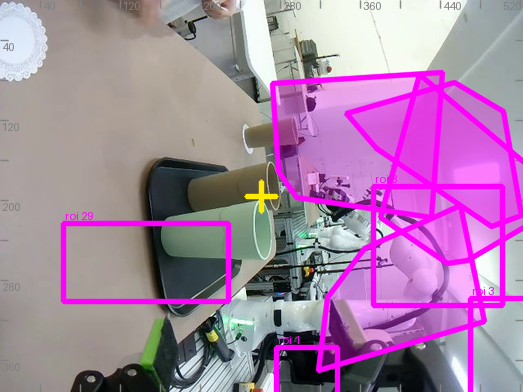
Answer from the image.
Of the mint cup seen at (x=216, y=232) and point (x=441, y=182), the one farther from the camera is point (x=441, y=182).
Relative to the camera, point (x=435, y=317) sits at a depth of 12 feet.
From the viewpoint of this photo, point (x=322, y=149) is 16 feet away.
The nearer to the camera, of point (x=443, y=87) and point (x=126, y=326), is point (x=126, y=326).
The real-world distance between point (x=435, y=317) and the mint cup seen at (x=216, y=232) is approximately 15 feet.
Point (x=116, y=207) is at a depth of 1 foot.
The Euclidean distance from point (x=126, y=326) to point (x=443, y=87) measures 13 feet.
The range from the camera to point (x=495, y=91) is 6 feet.
